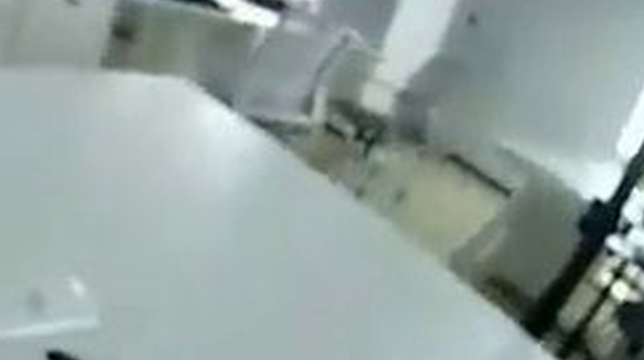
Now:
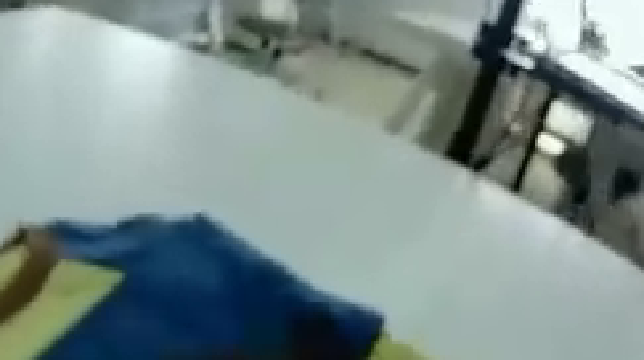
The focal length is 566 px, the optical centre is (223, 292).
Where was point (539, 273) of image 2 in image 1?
out of view
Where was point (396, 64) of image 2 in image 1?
[482, 176]
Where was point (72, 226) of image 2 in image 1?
out of view
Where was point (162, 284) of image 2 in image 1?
out of view
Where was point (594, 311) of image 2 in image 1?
out of view
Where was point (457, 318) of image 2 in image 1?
out of view
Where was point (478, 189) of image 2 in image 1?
out of view
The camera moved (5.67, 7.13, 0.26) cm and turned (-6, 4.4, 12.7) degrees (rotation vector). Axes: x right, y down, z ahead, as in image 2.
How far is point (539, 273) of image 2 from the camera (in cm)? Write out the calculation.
In image 1: out of view, so can't triangulate
Depth by eye ≈ 41.1 cm
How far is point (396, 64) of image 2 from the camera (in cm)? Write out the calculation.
In image 1: (482, 176)
Lens distortion: too large to triangulate
Depth by eye ≈ 432.2 cm
